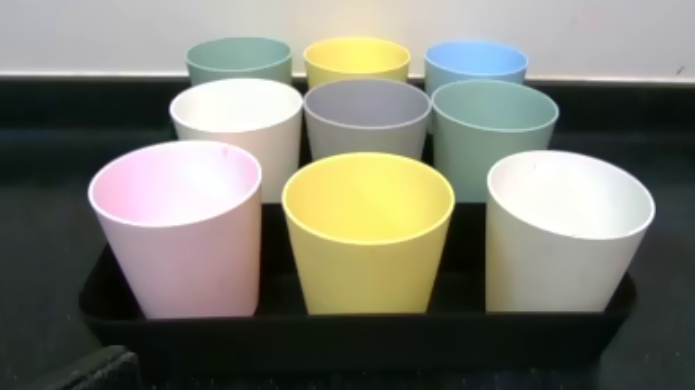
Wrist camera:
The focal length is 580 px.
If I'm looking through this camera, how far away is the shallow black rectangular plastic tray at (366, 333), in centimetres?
26.5
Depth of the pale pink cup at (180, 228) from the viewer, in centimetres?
24.2
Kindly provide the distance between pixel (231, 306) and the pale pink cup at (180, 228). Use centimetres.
6.1
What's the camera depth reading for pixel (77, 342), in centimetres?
30.5
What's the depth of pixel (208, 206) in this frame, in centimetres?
30.3
